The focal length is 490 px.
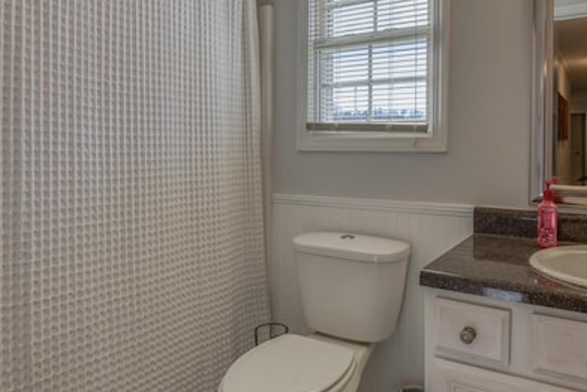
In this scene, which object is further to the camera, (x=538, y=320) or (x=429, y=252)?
(x=429, y=252)

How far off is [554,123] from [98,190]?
4.85 feet

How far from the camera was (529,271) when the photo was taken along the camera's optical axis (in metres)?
1.20

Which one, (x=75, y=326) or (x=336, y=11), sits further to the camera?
(x=336, y=11)

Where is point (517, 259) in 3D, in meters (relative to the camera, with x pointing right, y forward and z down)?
(0.63, 1.32, 0.18)

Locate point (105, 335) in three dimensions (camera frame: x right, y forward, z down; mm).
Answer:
(-591, 1573, 446)

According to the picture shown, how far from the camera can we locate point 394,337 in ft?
6.31

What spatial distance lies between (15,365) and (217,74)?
1226 mm

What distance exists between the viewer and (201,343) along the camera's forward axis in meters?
1.91

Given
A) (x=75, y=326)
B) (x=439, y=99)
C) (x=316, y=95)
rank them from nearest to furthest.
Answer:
(x=75, y=326)
(x=439, y=99)
(x=316, y=95)

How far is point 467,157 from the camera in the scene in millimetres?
1740

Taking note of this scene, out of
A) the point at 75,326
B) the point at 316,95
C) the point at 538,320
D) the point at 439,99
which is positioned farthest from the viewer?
the point at 316,95

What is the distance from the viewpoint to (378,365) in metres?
1.98

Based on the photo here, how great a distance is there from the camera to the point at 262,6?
226 centimetres

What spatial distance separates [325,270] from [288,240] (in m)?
0.45

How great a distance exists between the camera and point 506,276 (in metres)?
1.16

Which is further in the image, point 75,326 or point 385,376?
point 385,376

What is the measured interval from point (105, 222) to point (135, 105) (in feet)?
1.30

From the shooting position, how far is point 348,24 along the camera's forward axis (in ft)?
6.72

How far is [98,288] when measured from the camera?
1552 millimetres

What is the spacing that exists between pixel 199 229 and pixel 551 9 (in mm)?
1444

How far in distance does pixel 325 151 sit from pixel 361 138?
0.58ft

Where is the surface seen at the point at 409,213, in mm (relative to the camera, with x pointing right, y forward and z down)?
(451, 1862, 68)
